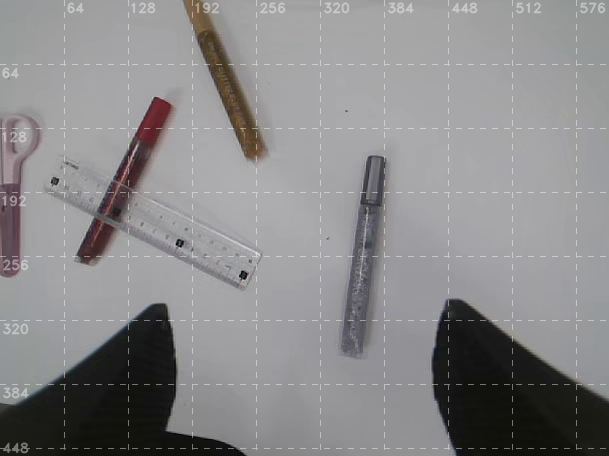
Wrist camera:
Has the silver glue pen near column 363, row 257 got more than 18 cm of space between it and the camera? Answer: Yes
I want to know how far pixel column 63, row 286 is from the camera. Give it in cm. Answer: Close to 36.4 cm.
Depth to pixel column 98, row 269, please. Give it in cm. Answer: It's 35.9 cm away.
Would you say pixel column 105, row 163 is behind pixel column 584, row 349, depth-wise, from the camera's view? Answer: Yes
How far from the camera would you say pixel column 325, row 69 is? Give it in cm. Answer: That's 33.8 cm.
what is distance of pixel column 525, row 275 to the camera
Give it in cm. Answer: I'd estimate 30.6 cm.
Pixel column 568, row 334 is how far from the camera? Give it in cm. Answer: It's roughly 29.9 cm from the lens.
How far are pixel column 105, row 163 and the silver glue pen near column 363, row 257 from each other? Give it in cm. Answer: Approximately 20.2 cm.
